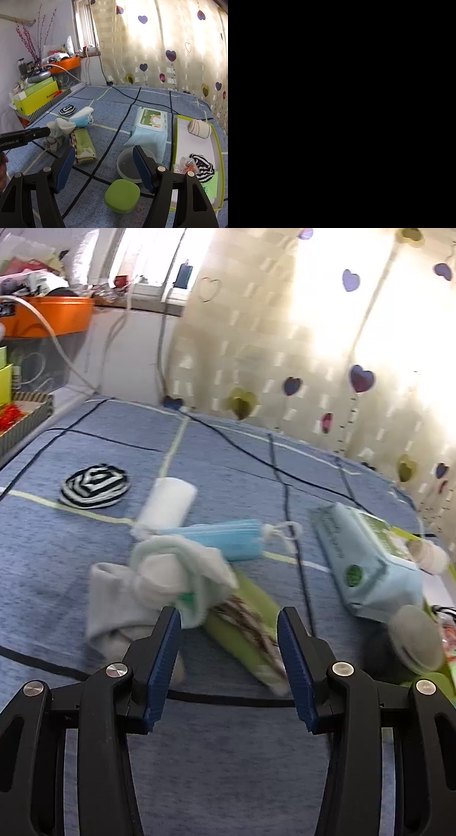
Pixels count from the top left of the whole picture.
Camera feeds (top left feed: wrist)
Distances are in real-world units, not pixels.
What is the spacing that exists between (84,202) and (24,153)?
0.835ft

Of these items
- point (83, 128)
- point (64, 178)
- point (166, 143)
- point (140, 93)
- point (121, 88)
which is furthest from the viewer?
point (121, 88)

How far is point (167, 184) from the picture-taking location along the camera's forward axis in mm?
55

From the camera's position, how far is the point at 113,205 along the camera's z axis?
110mm

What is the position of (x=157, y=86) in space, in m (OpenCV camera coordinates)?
(0.248, -0.153, 0.560)

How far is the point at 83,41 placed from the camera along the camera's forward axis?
26.82 inches

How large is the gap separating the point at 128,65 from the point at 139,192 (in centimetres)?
57.8

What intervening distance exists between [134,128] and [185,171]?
0.154m

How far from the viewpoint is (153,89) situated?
544mm

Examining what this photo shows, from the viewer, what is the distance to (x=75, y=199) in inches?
6.06

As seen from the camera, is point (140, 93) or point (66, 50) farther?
point (66, 50)

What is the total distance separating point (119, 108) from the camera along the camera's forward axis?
42.1 cm

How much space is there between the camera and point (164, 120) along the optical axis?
24.9 centimetres

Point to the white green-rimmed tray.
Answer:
(178, 140)

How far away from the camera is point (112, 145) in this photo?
0.905 feet

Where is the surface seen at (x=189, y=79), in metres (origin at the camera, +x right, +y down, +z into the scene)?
(0.408, -0.189, 0.450)

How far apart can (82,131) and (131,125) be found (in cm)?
14.7

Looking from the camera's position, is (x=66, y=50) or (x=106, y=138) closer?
(x=106, y=138)
